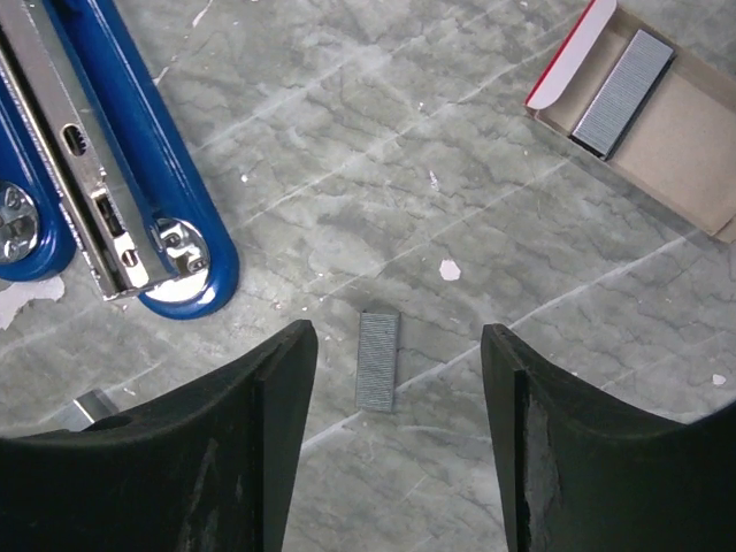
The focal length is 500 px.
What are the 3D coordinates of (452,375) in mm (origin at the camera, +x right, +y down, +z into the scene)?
(29, 34, 170)

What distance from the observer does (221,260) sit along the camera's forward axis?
0.565 ft

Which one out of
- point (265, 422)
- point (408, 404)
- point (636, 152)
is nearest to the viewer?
point (265, 422)

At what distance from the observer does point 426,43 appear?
158 millimetres

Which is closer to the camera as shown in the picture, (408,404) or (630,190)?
(630,190)

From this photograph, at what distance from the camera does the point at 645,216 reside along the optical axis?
154mm

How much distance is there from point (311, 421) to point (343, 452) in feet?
0.05

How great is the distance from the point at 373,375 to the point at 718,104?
0.14m

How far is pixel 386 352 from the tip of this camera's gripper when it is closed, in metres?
0.02

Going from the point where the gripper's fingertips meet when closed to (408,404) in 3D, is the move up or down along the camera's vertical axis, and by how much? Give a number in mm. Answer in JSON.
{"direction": "down", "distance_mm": 27}

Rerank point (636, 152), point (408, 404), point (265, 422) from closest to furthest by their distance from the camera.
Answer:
point (265, 422), point (636, 152), point (408, 404)

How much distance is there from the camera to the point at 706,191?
14.9 cm

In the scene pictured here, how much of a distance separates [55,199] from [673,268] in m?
0.21

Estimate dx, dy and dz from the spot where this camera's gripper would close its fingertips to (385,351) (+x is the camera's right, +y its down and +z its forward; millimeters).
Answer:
(-3, 7, 18)

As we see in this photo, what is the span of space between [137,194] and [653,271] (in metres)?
0.16

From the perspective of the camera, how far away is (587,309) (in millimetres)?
160

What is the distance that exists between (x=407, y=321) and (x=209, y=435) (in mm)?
102

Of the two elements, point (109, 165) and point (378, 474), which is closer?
point (109, 165)

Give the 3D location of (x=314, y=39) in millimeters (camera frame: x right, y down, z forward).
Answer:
(-17, -77, 164)

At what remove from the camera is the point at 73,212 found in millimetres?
152

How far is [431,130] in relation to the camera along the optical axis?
0.529ft

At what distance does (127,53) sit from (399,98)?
90 millimetres

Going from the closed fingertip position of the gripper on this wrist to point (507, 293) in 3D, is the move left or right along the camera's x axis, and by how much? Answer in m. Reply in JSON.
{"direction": "right", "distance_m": 0.038}

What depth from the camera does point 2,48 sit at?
15.3cm

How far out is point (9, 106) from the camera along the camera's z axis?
0.18 meters

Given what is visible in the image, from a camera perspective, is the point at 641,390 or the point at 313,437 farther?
the point at 313,437

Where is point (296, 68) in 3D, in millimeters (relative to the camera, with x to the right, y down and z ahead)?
(-23, -68, 166)
